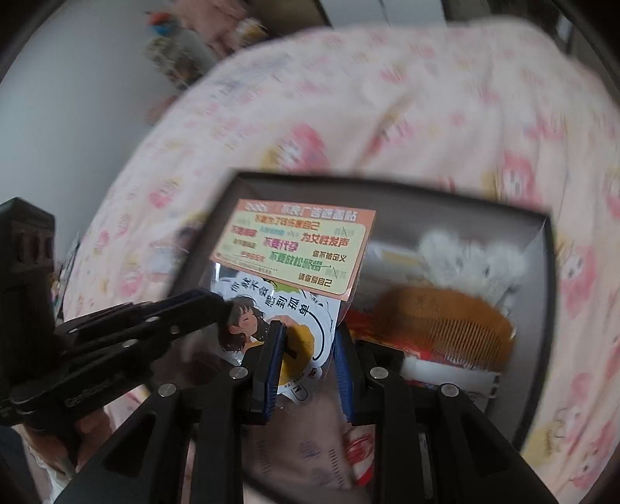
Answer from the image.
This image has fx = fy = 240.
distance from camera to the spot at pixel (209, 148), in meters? Depth: 0.478 m.
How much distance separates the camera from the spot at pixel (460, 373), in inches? I'd say 5.3 in.
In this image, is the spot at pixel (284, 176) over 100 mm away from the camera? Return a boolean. true
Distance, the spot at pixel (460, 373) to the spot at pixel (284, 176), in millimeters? The distance is about 220 mm.
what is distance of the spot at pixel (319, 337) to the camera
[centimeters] 11.5 cm, roughly.
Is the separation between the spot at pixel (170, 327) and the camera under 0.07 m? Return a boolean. false
